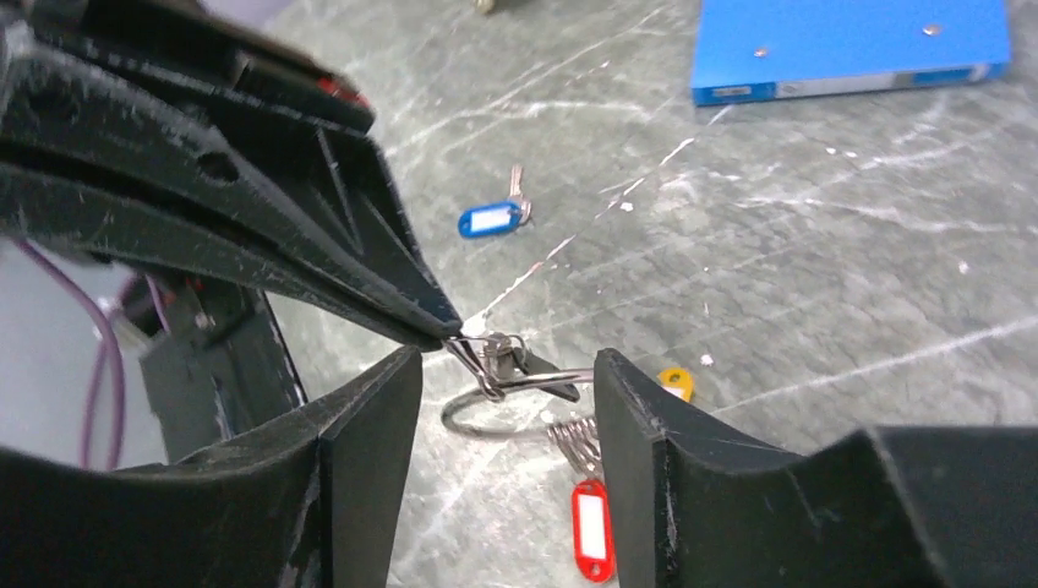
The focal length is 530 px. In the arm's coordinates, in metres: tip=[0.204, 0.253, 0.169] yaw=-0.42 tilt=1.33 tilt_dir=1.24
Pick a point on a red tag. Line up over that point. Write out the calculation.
Red tag: at (593, 527)
Going straight down, the gripper lands at: (622, 447)
Error right in the picture ≈ -0.018 m
Error up in the picture ≈ -0.039 m
Picture right, in the arm's axes = (cos(yaw), sin(yaw)) = (cos(-0.42), sin(-0.42)) = (0.913, -0.408)
Picture up, in the arm's axes = (-sin(yaw), cos(yaw)) = (0.408, 0.913)
Move = error right × picture right + error up × picture up = -0.018 × (0.913, -0.408) + (-0.039) × (0.408, 0.913) = (-0.032, -0.028) m
Target = tip + move = (0.204, 0.253) + (-0.032, -0.028) = (0.172, 0.225) m
Length of the move = √((-0.032)² + (-0.028)²) = 0.043 m
Already lined up (within 0.02 m)? 0.043 ≥ 0.02, so no
